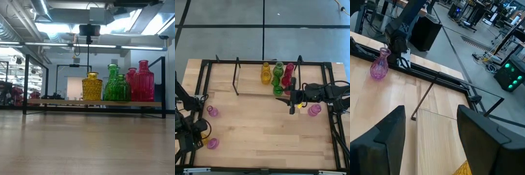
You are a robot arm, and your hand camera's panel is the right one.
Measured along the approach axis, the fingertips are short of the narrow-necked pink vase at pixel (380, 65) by 16.7 inches.
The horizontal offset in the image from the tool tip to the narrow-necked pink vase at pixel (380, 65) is 5.0 inches to the left.
